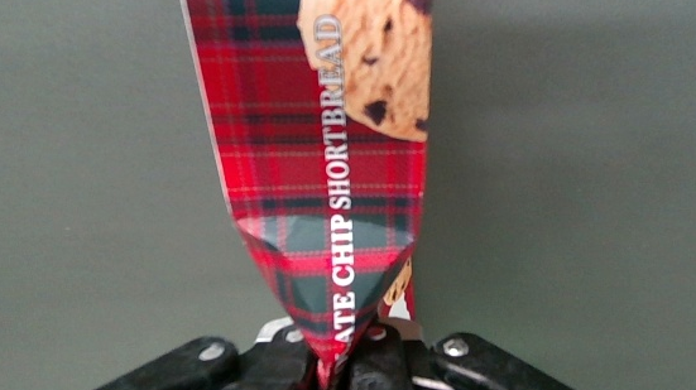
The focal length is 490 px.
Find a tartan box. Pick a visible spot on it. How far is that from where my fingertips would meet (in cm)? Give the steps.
Where the fingertips would meet: at (343, 289), depth ≈ 16.3 cm
Tartan box: at (321, 164), depth ≈ 9.2 cm
Ahead = object depth - fingertip depth = 9.2 - 16.3 = -7.1 cm
Right of the fingertips ≈ 0.1 cm
Down from the fingertips ≈ -4.6 cm
Straight-line distance = √(ahead² + right² + down²) = √((-7.1)² + 0.1² + (-4.6)²) = 8.5 cm
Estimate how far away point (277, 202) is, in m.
0.096
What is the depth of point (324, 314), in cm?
9.9
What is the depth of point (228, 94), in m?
0.086
